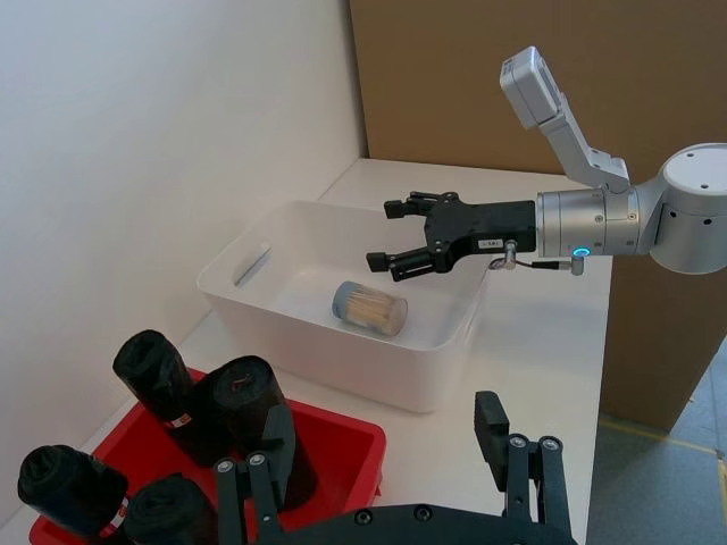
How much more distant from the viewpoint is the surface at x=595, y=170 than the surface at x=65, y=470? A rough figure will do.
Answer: 5 centimetres.
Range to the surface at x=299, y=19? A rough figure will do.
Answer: 70 centimetres.
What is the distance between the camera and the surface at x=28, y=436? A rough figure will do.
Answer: 43 centimetres.
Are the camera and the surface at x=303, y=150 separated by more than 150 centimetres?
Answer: No.
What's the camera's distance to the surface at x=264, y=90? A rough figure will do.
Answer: 65 centimetres.
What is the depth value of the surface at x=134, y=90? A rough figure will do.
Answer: 47 centimetres.
